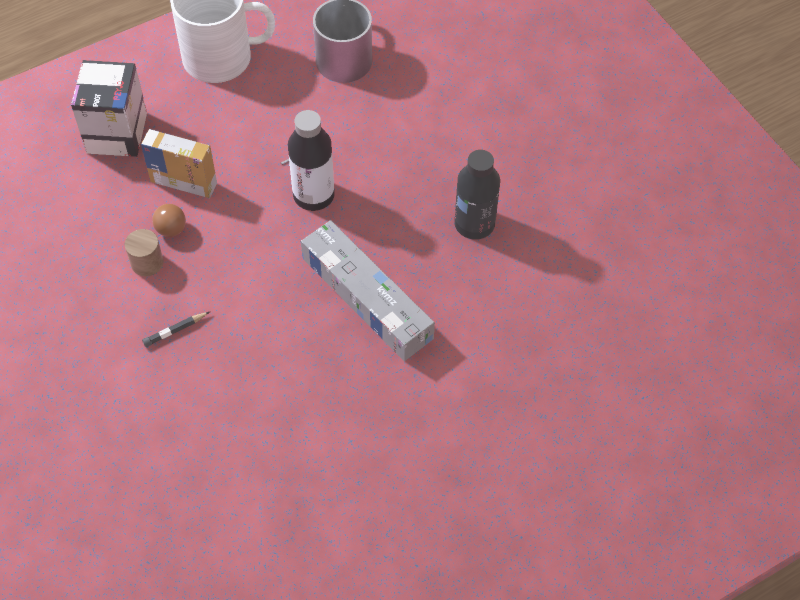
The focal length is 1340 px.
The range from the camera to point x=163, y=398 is 1.51m.
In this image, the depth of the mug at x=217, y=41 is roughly 1.68m.
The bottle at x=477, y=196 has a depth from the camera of 1.54m.
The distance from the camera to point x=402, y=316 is 1.52m.
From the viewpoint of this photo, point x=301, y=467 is 1.47m away.
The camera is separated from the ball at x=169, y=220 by 1.59m.
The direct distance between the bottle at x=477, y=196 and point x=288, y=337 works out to 0.27m.
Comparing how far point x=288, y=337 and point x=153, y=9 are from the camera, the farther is point x=153, y=9.
